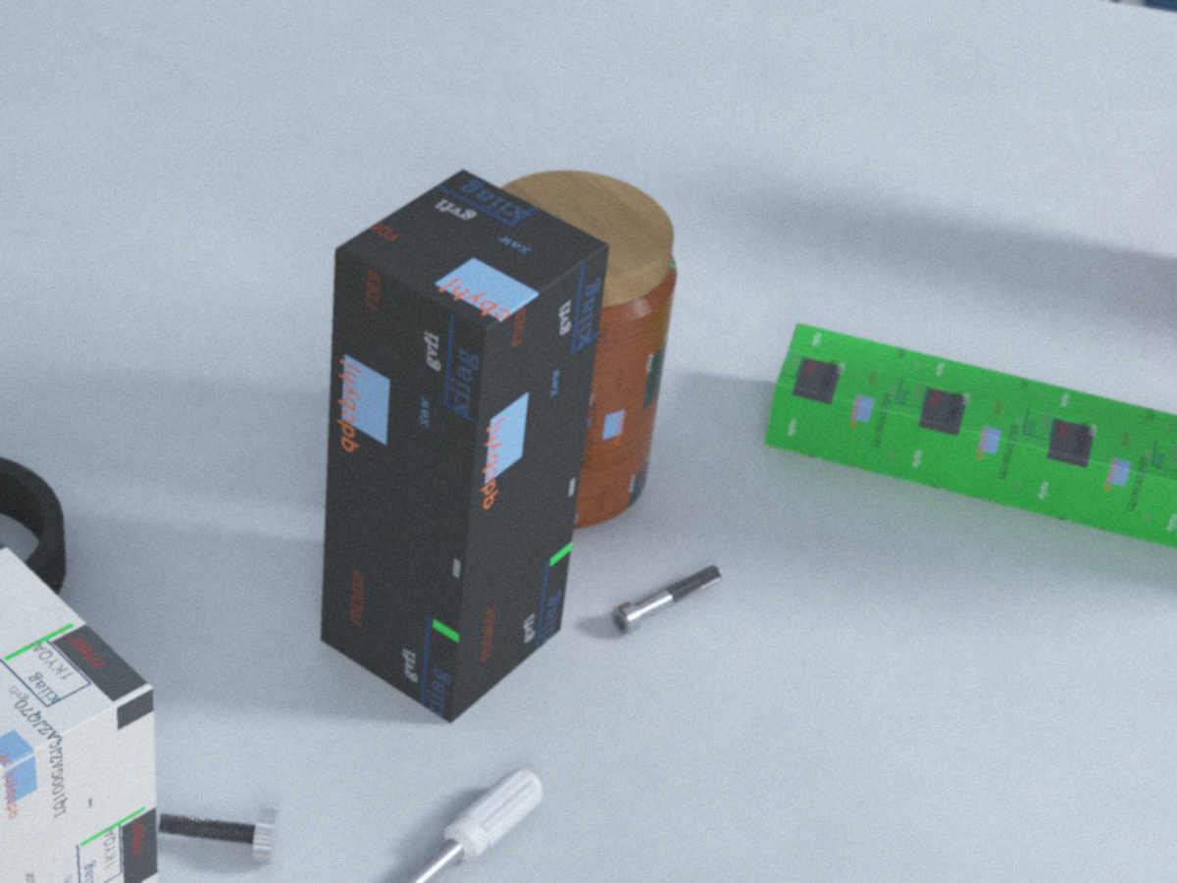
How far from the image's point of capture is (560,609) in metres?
0.957

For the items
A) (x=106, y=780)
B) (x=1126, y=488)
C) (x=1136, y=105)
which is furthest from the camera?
(x=1136, y=105)

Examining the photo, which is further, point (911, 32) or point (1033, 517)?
point (911, 32)

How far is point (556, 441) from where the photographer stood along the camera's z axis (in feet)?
2.897

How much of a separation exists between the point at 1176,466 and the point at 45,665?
19.98 inches

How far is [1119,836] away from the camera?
91.2 cm

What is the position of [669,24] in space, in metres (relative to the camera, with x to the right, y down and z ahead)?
(0.045, -0.233, 1.343)

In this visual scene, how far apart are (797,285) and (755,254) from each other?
3.0 centimetres

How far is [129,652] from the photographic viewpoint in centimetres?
93.4

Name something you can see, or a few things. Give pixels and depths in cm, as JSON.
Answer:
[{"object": "bolt", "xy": [229, 831], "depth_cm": 85.6}, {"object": "screwdriver", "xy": [482, 823], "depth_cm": 86.6}]

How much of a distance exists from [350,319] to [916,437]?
1.003 feet

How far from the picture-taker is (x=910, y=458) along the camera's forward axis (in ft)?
3.447

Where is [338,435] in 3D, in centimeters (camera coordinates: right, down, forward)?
(-9.1, -0.2, 87.7)

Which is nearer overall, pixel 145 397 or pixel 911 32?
pixel 145 397

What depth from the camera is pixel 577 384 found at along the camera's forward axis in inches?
34.44

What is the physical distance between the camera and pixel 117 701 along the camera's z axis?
742 mm

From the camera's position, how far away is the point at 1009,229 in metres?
1.220

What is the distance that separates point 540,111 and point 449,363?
467 millimetres
